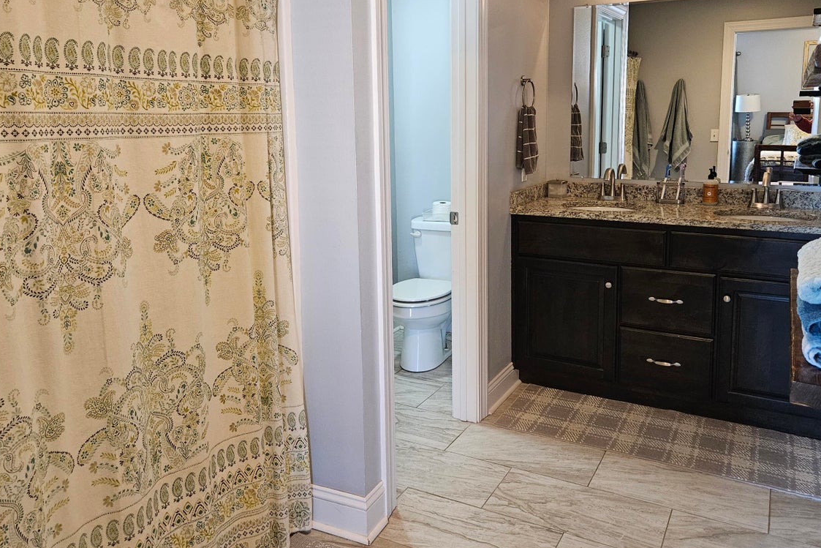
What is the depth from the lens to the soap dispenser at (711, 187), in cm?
331.8
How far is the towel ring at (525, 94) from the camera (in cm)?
330.8
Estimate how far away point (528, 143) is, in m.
3.27
